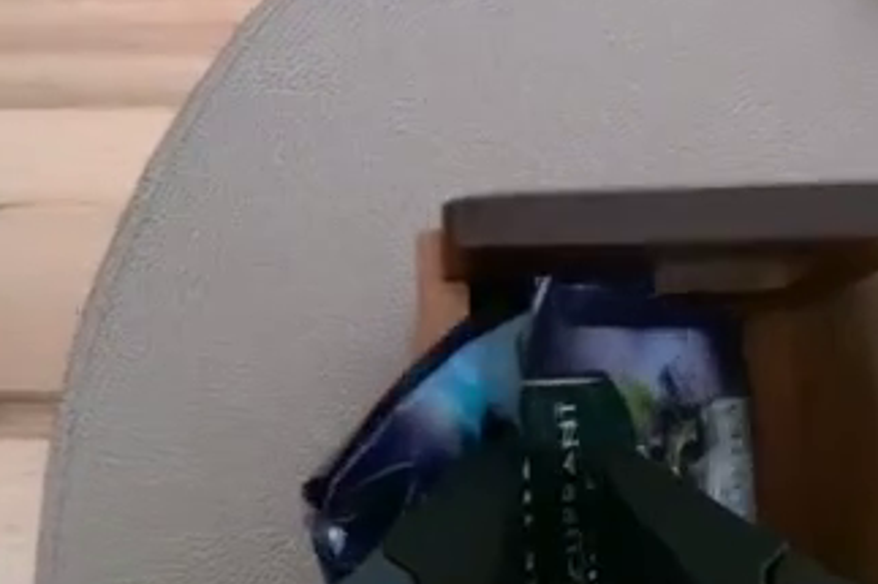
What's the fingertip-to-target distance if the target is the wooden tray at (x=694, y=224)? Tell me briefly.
36 mm, roughly.
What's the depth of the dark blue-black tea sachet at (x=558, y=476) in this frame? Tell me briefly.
Looks like 102 mm.
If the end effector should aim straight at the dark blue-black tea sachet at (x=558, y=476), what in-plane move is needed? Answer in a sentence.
1 mm left and 5 mm up should do it.
